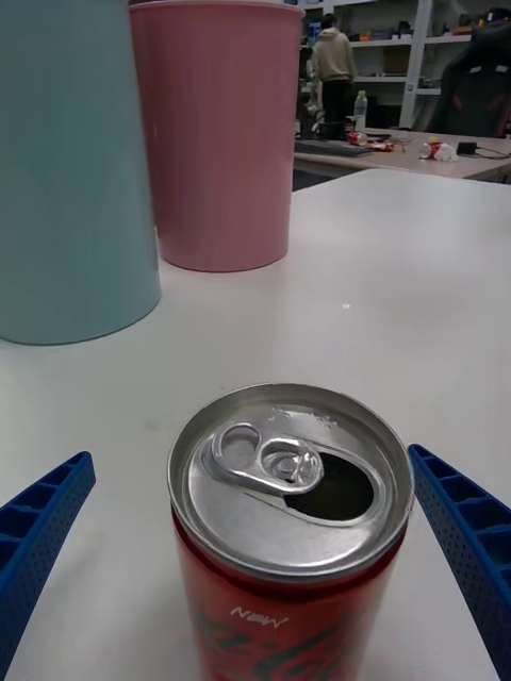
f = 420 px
quick check: the spot at (108, 109) or the spot at (233, 127) closer to cam?
The spot at (108, 109).
How much extra distance from the camera does the spot at (446, 25) have compared with the spot at (175, 338)? A rough figure will do.
5225 mm.
What's the depth of the spot at (119, 366) in this frame? A rough figure will do.
294 mm.
Calculate the distance from the spot at (175, 338) to the spot at (233, 127). A rough figure will do.
190 mm.
which is deeper the spot at (218, 507) or the spot at (50, 204)
The spot at (50, 204).
